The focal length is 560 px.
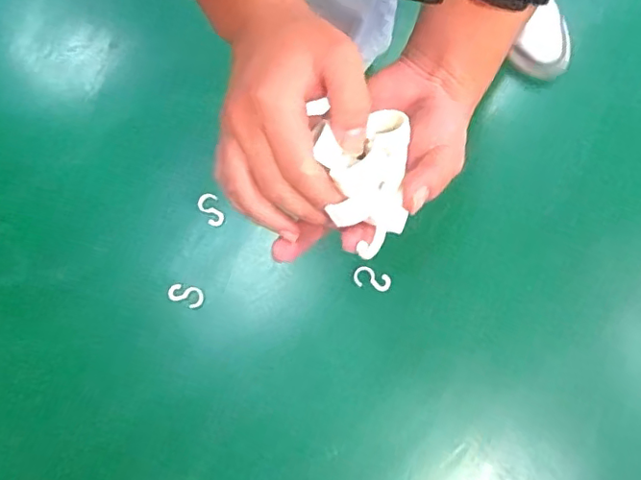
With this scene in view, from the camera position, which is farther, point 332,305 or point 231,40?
point 332,305

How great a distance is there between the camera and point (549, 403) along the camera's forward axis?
0.907 meters

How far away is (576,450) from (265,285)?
0.538m

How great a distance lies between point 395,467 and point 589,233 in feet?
1.584

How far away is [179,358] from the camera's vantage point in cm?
92.6

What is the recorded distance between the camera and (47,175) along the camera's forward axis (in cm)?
106.5

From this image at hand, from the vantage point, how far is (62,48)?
106.1cm

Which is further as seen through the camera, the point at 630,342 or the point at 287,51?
the point at 630,342

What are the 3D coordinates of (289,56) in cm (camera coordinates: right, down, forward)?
(-1.7, -10.0, 29.7)

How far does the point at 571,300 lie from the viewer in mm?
926

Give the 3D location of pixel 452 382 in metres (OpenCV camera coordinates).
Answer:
(0.202, 0.216, 0.891)

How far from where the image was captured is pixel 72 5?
1070 mm

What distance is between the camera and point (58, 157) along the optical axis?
3.553 ft

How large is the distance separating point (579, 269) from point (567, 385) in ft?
0.602

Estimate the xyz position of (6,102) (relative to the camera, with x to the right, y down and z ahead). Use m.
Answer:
(-0.580, -0.254, 1.007)

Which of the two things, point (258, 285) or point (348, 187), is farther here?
point (258, 285)

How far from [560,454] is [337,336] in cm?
37.6

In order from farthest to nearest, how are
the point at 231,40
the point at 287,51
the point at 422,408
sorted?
the point at 422,408, the point at 231,40, the point at 287,51

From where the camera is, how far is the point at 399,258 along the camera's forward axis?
3.055 feet

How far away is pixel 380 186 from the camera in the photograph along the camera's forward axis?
1.038ft

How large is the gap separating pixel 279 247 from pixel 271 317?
0.598 m

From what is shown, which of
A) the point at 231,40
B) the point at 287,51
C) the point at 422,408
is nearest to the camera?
the point at 287,51
